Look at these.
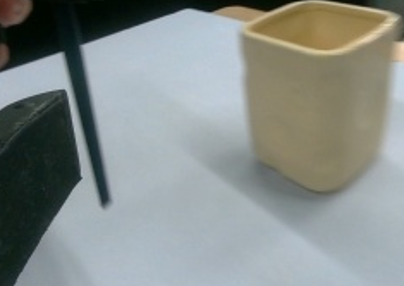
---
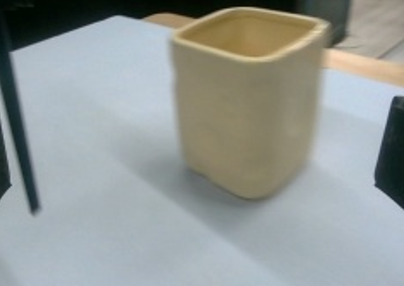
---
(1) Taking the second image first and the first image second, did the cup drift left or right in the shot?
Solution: right
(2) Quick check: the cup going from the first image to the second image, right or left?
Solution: left
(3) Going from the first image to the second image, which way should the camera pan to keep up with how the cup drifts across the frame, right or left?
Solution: left
